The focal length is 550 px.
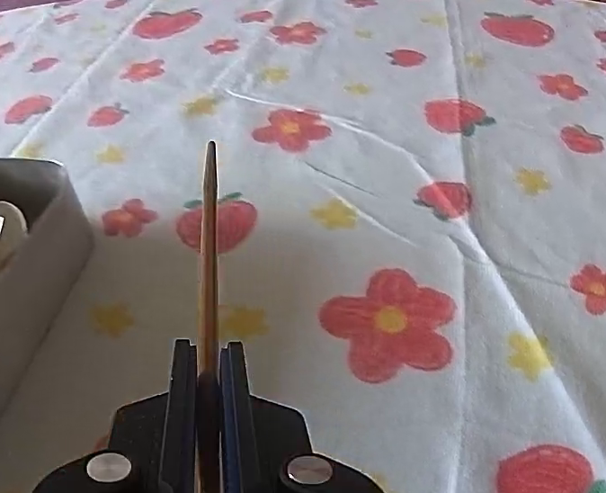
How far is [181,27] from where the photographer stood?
1.839 feet

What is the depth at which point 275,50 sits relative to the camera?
0.500m

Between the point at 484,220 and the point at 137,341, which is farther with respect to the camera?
the point at 484,220

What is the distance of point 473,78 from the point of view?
1.444ft

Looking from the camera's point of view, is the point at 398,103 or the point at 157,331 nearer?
the point at 157,331

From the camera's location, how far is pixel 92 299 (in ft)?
0.985

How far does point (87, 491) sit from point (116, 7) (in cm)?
69.7

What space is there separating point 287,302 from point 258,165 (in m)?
0.121

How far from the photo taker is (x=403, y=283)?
0.971 ft

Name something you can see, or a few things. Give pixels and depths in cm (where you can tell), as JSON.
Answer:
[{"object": "chopstick", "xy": [209, 247]}, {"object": "table", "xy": [481, 121], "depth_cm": 39.5}]

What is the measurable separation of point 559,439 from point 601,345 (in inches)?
2.39

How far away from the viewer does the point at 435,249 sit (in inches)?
12.25

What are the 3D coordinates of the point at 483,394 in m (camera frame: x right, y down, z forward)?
(0.086, 0.069, 0.245)

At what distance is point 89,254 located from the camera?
0.325 m

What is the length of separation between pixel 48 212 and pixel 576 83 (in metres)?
0.431

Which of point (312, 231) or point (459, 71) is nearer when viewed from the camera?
point (312, 231)

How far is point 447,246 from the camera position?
1.023 feet

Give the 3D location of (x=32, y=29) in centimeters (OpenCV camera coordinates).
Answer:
(-35.1, -29.1, 63.2)
